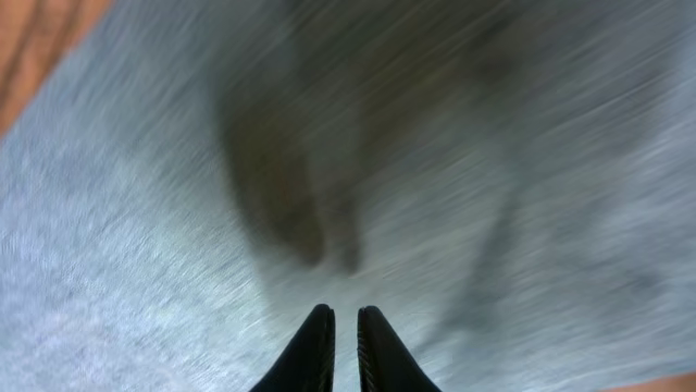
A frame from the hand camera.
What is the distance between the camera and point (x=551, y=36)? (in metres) 0.072 m from the camera.
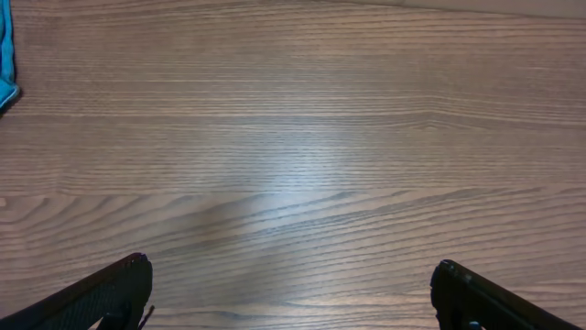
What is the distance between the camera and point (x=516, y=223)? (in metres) 0.383 m from the camera.
